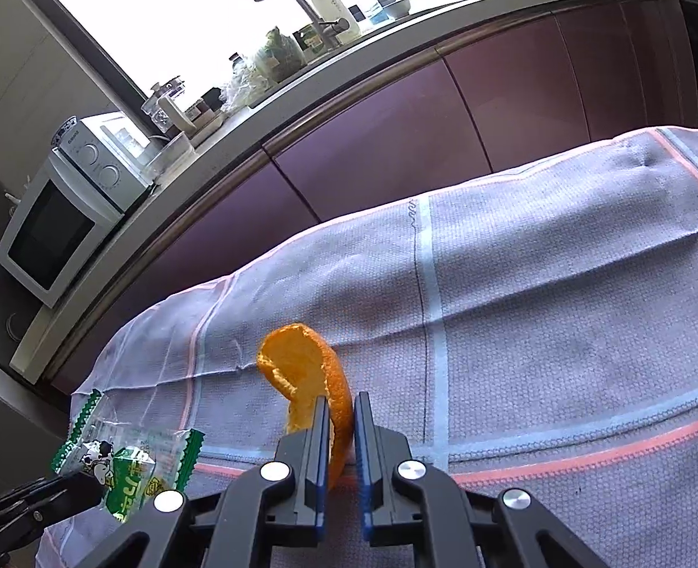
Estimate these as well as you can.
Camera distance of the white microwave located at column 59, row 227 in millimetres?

~577 millimeters

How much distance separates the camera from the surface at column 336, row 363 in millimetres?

~125 millimeters

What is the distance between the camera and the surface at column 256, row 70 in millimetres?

~821 millimeters

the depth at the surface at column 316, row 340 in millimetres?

~129 millimeters

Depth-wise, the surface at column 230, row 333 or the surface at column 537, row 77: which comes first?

The surface at column 230, row 333

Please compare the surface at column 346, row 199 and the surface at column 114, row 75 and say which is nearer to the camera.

The surface at column 346, row 199

